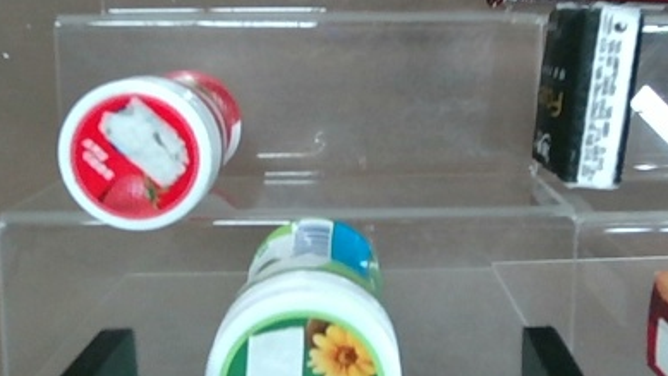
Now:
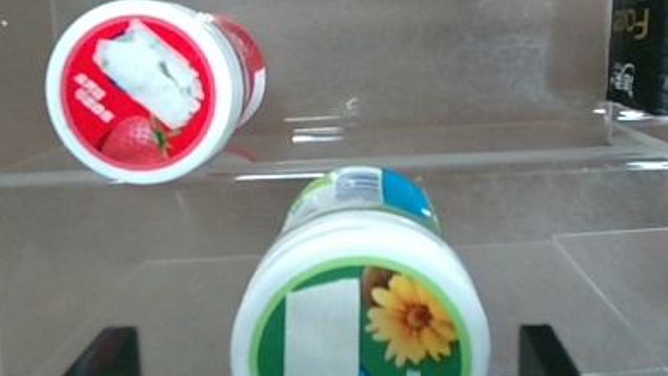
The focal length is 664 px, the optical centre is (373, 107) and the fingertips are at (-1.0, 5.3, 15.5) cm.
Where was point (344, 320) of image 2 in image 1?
[291, 358]
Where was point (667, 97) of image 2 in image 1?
[573, 167]
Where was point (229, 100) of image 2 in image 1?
[209, 162]
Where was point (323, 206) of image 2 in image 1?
[282, 259]
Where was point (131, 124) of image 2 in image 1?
[128, 181]
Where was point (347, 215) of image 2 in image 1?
[298, 275]
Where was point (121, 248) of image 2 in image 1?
[114, 276]
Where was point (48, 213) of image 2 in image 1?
[54, 247]
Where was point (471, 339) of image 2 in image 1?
[385, 373]
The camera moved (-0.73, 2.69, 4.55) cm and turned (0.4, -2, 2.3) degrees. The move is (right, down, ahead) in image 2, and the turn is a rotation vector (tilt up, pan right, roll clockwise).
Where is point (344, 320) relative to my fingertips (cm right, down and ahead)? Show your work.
Same point in image 1: (291, 358)
Lens distortion: small
Without the rotation = (291, 358) rotated by (-0.4, 2, -2.3) degrees = (324, 365)
Parallax in y = 365 - 320 = 45 px
Pixels from centre = 365 - 107 = 258 px
Depth = (focal length × move down - pixels from centre × move ahead) / parallax = (664 × 2.69 - 258 × 4.55) / 45 = (1786.16 - 1173.9) / 45 = 612.26 / 45 = 13.6 cm
Right of the camera = (x - centre x) × depth / focal length = (344 - 373) × 13.6 / 664 = -0.6 cm
Down from the camera = (y - centre y) × depth / focal length = (320 - 107) × 13.6 / 664 = 4.4 cm
Offset = (right, down, depth) - fingertips = (-0.6, 4.4, 13.6) - (-1.0, 5.3, 15.5) = (0.4, -0.9, -1.9) cm
Between the fingers? maybe
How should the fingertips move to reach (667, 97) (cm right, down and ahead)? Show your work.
Same point in image 1: (573, 167)
Lens distortion: small
Without the rotation = (573, 167) rotated by (-0.4, 2, -2.3) degrees = (601, 164)
Parallax in y = 164 - 97 = 67 px
Pixels from centre = 164 - 107 = 57 px
Depth = (focal length × move down - pixels from centre × move ahead) / parallax = (664 × 2.69 - 57 × 4.55) / 67 = (1786.16 - 259.35) / 67 = 1526.81 / 67 = 22.8 cm
Right of the camera = (x - centre x) × depth / focal length = (667 - 373) × 22.8 / 664 = 10.1 cm
Down from the camera = (y - centre y) × depth / focal length = (97 - 107) × 22.8 / 664 = -0.3 cm
Offset = (right, down, depth) - fingertips = (10.1, -0.3, 22.8) - (-1.0, 5.3, 15.5) = (11.1, -5.6, 7.3) cm
Between the fingers? no
